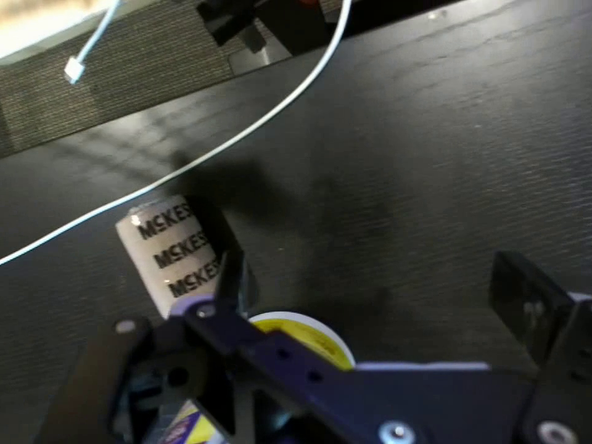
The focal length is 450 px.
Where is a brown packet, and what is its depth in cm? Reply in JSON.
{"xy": [168, 250], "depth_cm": 29.4}
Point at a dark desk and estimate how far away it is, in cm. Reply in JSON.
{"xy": [414, 155], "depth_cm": 30.5}
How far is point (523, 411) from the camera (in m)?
0.081
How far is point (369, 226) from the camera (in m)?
0.319
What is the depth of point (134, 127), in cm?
33.4
